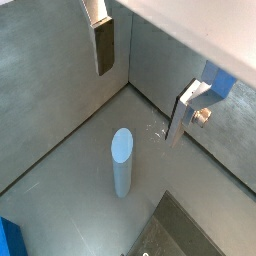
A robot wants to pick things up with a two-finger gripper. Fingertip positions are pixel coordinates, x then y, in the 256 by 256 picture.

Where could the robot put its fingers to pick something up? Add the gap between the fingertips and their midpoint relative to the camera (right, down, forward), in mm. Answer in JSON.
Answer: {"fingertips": [[106, 154], [139, 163]], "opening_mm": 51, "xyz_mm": [-3, 34, 237]}

